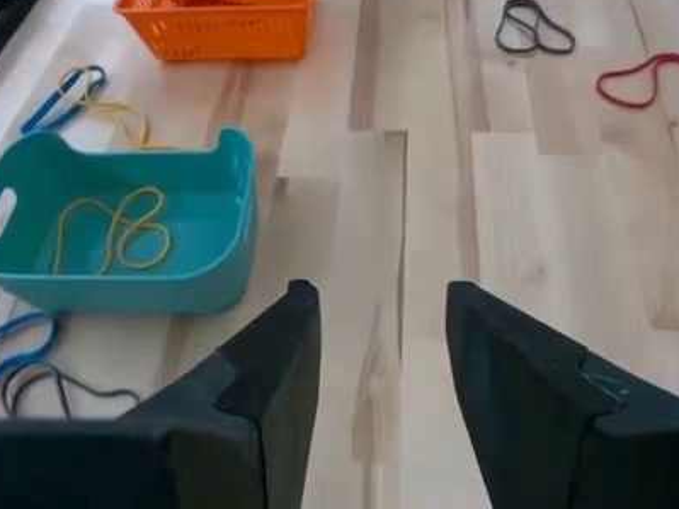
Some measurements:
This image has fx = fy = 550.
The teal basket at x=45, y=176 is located 12.0 inches from the end effector's fingertips.
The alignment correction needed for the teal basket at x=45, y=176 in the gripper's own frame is 7.6 inches to the left and 1.7 inches down.
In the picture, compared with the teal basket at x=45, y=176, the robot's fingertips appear lower.
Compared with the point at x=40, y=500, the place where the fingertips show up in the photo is higher.
